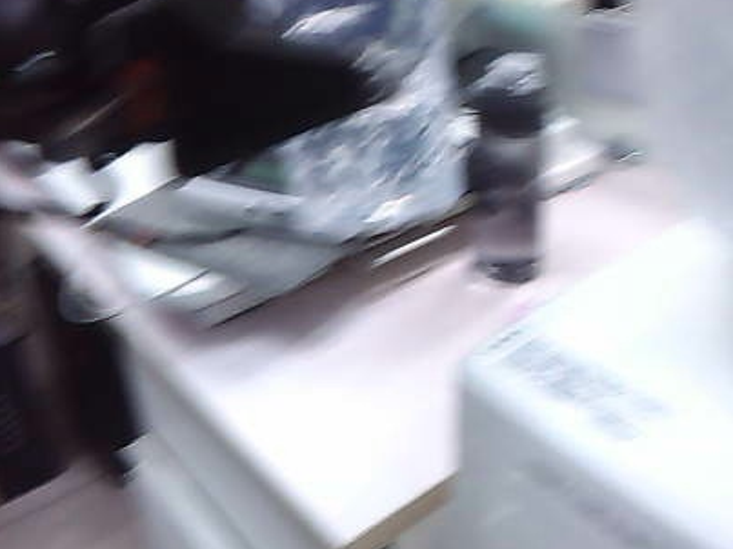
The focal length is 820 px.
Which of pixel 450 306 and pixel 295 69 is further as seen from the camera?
pixel 450 306

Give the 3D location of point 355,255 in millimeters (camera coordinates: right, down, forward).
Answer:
(-10, -18, 786)

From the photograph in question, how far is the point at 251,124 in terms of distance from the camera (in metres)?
0.284

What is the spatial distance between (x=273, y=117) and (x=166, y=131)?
3.5 cm

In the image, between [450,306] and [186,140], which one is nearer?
[186,140]

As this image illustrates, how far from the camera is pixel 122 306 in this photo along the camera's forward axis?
0.793m

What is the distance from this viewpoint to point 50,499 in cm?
169.0

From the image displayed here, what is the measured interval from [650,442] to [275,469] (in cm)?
34.9

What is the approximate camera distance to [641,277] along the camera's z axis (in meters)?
0.381

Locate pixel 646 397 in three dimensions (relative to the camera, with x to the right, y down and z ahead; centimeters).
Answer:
(10.8, 4.7, 31.2)

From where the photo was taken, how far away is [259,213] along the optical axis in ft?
2.388

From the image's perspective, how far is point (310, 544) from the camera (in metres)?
0.622

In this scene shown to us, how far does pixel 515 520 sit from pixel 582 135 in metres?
0.787

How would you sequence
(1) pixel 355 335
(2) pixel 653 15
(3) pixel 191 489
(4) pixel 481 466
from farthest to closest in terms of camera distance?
1. (3) pixel 191 489
2. (1) pixel 355 335
3. (4) pixel 481 466
4. (2) pixel 653 15

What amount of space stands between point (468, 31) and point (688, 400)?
0.898m

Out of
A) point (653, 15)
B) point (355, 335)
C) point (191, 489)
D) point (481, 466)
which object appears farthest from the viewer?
point (191, 489)

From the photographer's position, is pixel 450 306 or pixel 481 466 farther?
pixel 450 306

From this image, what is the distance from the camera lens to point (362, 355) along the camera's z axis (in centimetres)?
69.8

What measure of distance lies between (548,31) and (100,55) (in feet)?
2.804

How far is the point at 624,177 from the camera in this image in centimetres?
96.2

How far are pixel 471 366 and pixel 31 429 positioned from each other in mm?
1523

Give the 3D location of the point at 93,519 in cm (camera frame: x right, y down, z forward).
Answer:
(-51.4, 46.3, 163.6)

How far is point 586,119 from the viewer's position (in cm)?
103.1
